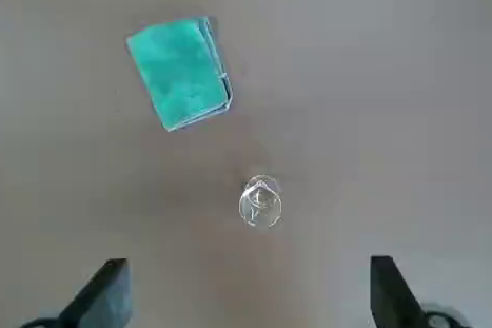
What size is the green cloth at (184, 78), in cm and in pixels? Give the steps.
Physical span ≈ 14.4 cm
Opposite edges: (164, 23), (199, 118)
Span in pixels = √((199 − 164)² + (118 − 23)²) = 101 px
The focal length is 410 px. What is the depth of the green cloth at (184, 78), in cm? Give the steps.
Depth = focal length × physical span / span in pixels = 410 × 14.4 / 101 = 58.5 cm
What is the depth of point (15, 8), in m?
0.59
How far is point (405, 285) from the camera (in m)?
0.12
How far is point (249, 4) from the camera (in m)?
0.59
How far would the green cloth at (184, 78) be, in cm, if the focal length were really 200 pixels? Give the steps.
Depth = focal length × physical span / span in pixels = 200 × 14.4 / 101 = 28.5 cm
